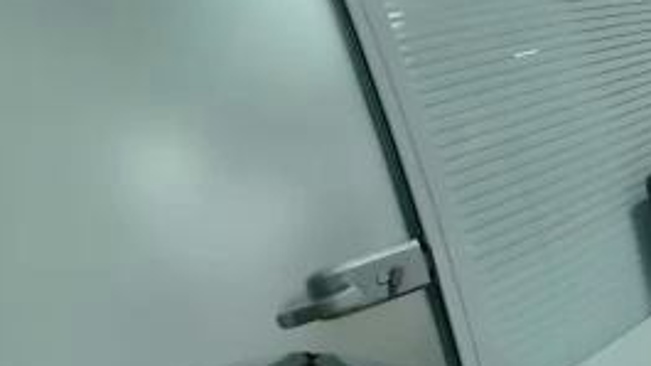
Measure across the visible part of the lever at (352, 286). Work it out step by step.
Physical span ≈ 22.2 cm
Opposite edges: (277, 312), (426, 261)
Span in pixels = √((426 − 277)² + (312 − 261)²) = 157 px
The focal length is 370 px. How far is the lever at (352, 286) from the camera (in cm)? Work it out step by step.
Depth = focal length × physical span ÷ span in pixels = 370 × 22.2 ÷ 157 = 52.3 cm
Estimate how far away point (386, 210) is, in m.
0.531
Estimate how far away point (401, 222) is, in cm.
53.0
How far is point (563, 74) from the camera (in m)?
0.579
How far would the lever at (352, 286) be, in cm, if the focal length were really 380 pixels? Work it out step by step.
Depth = focal length × physical span ÷ span in pixels = 380 × 22.2 ÷ 157 = 53.7 cm
